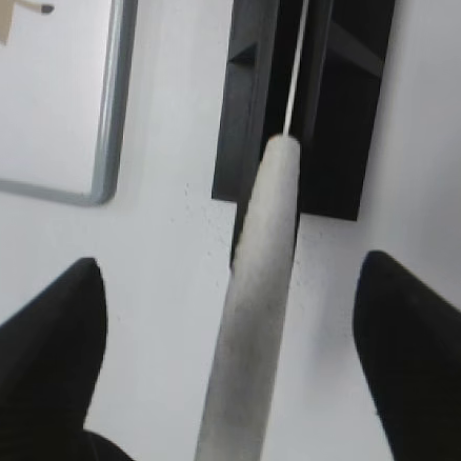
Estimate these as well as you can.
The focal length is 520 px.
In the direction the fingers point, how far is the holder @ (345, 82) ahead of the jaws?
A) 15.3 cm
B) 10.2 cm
A

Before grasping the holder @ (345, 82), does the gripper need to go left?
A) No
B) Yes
A

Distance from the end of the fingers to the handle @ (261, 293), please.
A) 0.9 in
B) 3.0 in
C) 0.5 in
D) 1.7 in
C

